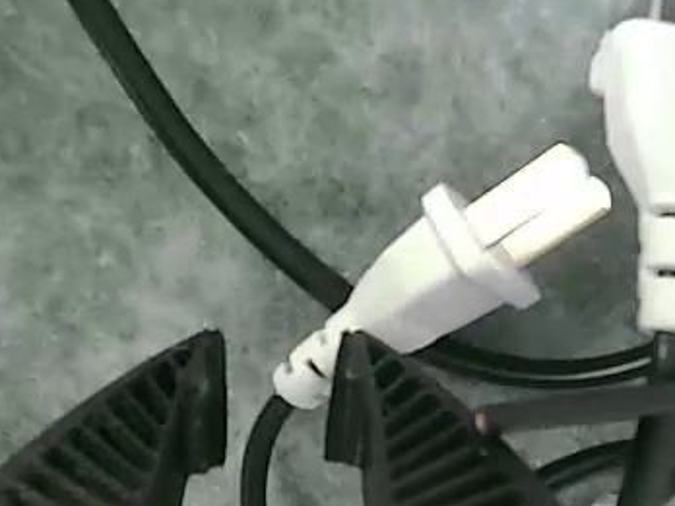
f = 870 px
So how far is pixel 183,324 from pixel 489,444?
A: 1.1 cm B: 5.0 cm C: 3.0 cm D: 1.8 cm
B: 5.0 cm
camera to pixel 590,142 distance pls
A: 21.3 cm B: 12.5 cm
B: 12.5 cm
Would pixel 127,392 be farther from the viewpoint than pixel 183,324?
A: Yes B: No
B: No
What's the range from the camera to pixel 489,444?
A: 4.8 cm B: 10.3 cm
B: 10.3 cm
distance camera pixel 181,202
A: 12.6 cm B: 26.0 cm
A: 12.6 cm
